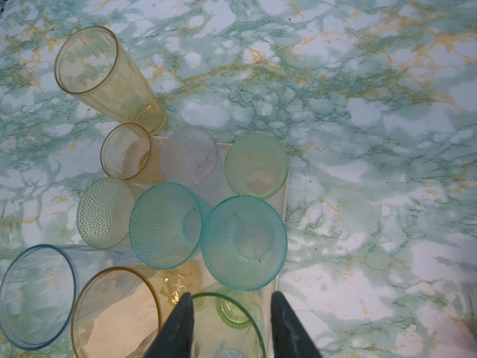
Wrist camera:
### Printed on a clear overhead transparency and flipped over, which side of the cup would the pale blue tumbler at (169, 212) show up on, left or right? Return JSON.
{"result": "right"}

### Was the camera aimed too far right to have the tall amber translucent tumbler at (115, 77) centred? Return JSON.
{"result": "yes"}

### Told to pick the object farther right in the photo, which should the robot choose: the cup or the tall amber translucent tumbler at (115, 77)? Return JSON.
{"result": "the cup"}

